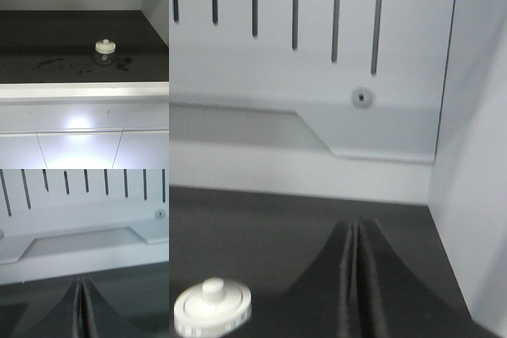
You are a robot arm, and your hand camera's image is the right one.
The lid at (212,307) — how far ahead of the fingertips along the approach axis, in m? 0.20 m
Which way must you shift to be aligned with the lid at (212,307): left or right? Left
